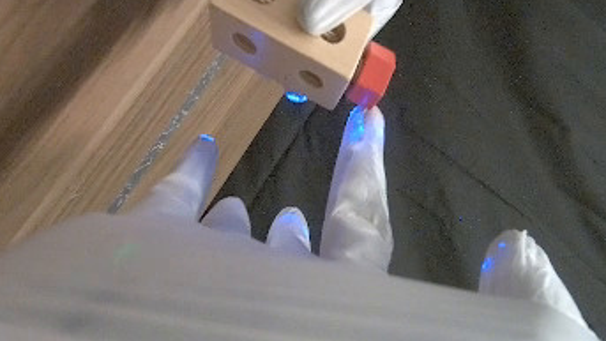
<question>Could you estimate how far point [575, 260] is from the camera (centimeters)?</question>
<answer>Around 62.9 centimeters</answer>
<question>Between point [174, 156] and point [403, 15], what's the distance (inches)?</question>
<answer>Around 19.9 inches</answer>
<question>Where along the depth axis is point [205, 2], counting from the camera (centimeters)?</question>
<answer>Around 30.6 centimeters</answer>
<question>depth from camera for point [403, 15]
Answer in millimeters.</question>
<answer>Around 712 millimeters</answer>
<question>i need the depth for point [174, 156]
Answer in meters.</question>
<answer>Around 0.401 meters</answer>
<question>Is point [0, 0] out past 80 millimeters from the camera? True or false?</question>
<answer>True</answer>
